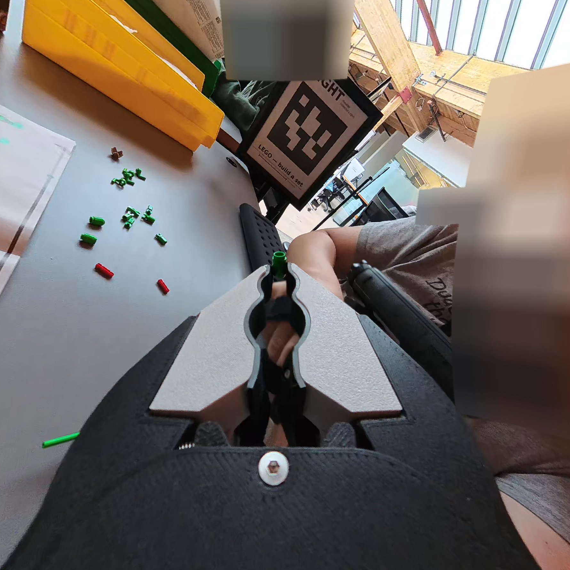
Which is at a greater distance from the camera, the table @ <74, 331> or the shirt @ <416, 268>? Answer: The shirt.
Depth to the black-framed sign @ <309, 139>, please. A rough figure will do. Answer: Around 68 centimeters.
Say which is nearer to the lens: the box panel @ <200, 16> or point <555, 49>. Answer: The box panel @ <200, 16>.
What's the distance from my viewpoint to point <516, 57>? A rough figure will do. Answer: Around 454 centimeters.
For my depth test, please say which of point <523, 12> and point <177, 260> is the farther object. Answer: Point <523, 12>.
